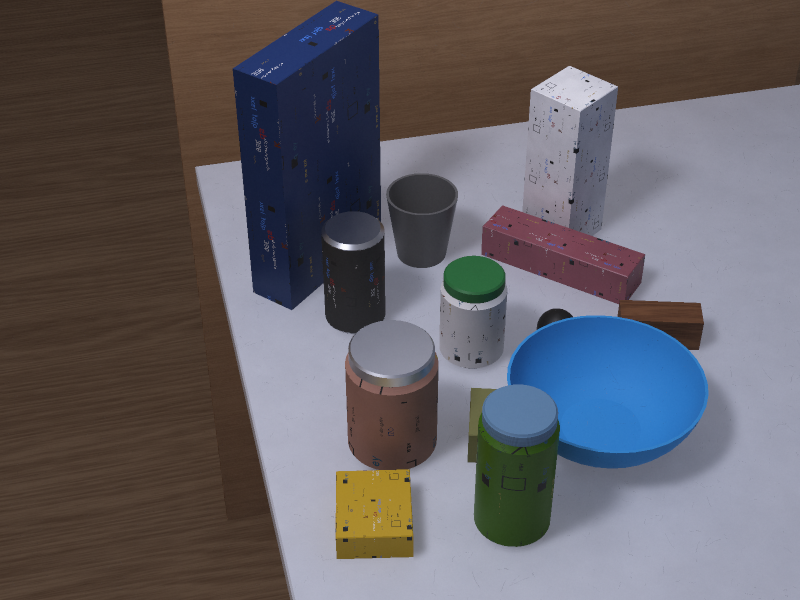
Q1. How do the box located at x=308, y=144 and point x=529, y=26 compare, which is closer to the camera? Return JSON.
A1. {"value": "box located at x=308, y=144"}

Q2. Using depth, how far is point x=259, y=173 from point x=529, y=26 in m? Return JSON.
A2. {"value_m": 0.58}

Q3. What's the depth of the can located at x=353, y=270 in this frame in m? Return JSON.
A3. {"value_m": 1.40}

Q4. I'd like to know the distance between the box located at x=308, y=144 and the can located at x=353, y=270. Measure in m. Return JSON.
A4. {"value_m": 0.14}

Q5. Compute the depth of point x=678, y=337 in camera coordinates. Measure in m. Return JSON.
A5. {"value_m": 1.43}

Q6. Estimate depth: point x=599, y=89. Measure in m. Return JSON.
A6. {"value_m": 1.47}

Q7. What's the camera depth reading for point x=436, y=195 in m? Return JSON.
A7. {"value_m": 1.56}

